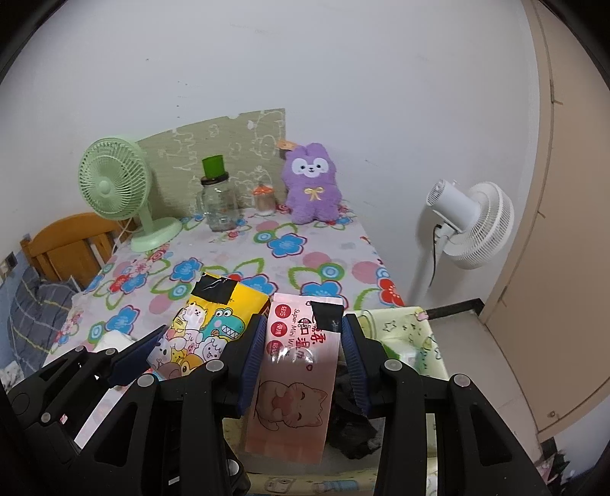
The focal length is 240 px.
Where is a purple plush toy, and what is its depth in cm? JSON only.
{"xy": [308, 174], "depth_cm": 54.7}
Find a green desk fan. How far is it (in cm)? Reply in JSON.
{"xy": [115, 178], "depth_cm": 37.5}
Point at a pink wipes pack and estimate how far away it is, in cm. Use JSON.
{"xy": [289, 414], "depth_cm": 9.7}
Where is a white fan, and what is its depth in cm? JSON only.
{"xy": [479, 216], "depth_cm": 52.6}
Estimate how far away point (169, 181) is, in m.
0.617
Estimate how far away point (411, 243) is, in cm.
82.5
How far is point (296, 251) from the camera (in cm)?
47.8
